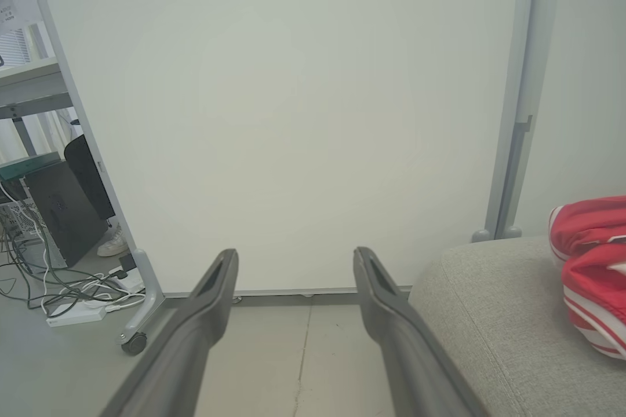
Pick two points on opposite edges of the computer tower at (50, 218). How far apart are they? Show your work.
Physical span ≈ 44.3 cm
Edges: (26, 173), (74, 263)
Span in pixels = √((74 - 26)² + (263 - 173)²) = 102 px
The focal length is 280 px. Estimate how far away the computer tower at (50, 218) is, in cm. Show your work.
Depth = focal length × physical span / span in pixels = 280 × 44.3 / 102 = 121.6 cm
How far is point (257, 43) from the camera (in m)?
0.567
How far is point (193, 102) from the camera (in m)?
0.626
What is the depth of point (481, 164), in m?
0.618
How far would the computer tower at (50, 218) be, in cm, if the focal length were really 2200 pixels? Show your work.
Depth = focal length × physical span / span in pixels = 2200 × 44.3 / 102 = 955.5 cm
